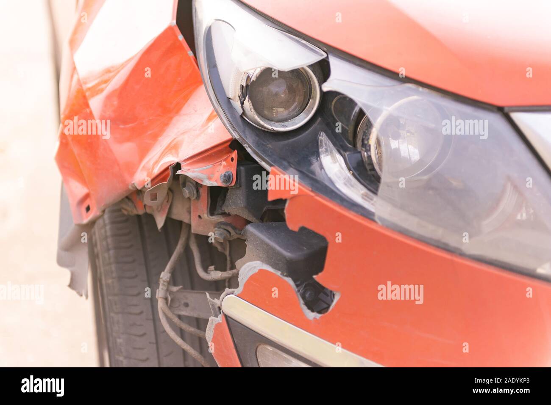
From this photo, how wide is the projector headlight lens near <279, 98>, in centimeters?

7.7 cm

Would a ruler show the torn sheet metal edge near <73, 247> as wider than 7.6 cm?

No

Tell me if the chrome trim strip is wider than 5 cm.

No

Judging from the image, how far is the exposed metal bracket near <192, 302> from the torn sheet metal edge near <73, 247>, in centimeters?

21.3 cm

